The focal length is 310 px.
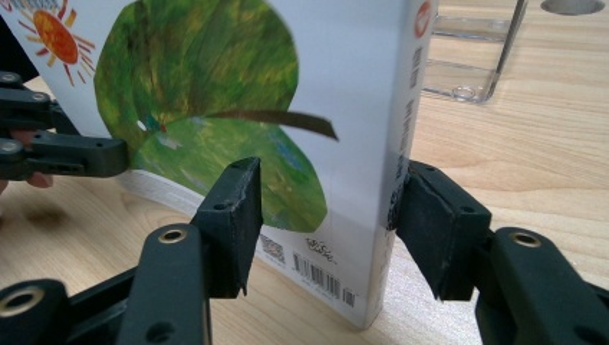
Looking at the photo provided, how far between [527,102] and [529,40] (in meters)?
0.098

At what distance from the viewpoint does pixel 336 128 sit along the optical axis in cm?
7.6

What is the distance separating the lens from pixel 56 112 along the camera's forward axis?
0.182 meters

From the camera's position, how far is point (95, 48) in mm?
125

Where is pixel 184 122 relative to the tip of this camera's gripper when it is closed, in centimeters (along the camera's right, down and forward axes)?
(-5.3, -2.5, 0.4)

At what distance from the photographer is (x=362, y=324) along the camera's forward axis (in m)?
0.119

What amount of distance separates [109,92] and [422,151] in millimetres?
176

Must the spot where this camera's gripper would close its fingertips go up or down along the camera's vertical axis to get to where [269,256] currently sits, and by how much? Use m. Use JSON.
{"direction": "down", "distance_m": 0.035}

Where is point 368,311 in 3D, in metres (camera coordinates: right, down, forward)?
(0.023, 0.049, 0.109)

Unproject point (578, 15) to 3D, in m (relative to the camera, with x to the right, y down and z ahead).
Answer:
(0.257, -0.147, 0.291)

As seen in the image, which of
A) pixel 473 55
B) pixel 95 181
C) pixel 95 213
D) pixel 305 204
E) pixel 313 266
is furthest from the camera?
pixel 473 55

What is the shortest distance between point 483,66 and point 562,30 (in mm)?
93

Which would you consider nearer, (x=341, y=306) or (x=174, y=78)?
(x=174, y=78)

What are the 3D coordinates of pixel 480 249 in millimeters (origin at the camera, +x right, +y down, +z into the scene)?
(40, 18, 70)

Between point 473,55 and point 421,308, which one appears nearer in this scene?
point 421,308

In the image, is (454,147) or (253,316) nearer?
(253,316)

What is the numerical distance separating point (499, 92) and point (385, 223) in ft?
0.656

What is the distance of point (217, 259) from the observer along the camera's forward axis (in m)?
0.071

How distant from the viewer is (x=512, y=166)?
0.180m

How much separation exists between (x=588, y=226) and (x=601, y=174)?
39 mm

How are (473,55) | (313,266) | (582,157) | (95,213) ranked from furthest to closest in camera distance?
(473,55)
(95,213)
(582,157)
(313,266)

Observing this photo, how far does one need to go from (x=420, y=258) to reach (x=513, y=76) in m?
0.224

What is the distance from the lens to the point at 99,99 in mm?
154

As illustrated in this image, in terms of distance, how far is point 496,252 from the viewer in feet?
0.214

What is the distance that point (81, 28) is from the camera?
122mm

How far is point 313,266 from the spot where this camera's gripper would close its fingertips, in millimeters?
31

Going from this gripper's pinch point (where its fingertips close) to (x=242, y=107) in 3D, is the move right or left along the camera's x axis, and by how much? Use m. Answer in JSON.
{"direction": "left", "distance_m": 0.027}
